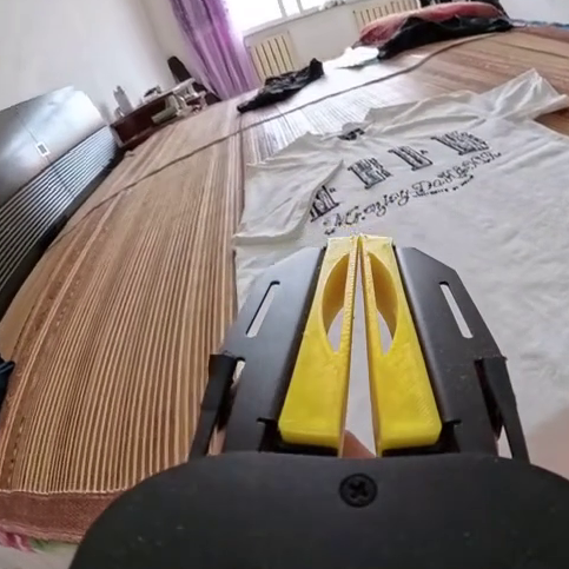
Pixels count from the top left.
The distance from the camera to the spot at pixel (264, 46) exceeds that to the spot at pixel (496, 70) by 4.4 meters.
Taking depth into account, the spot at pixel (189, 60) and the spot at pixel (496, 70) are 6.1 meters apart.
Weighing the spot at pixel (121, 421) against the spot at pixel (189, 60) for camera distance, the nearer is the spot at pixel (121, 421).
